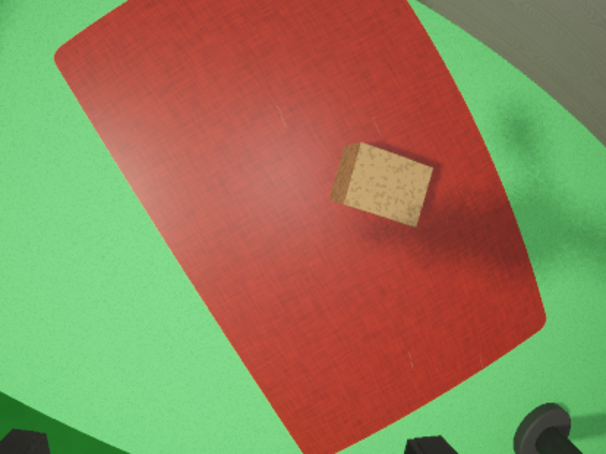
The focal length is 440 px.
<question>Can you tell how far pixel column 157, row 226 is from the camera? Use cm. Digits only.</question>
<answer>40.8</answer>
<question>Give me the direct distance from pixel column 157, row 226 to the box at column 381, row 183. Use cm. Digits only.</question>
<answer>21.1</answer>
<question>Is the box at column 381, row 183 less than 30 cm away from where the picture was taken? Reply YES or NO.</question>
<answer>NO</answer>
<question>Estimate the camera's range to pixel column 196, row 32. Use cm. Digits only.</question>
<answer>39.1</answer>
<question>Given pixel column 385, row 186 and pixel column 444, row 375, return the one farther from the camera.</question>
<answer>pixel column 444, row 375</answer>
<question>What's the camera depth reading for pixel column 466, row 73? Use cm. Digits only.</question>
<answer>43.3</answer>
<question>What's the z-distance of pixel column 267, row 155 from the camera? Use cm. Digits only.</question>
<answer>41.5</answer>
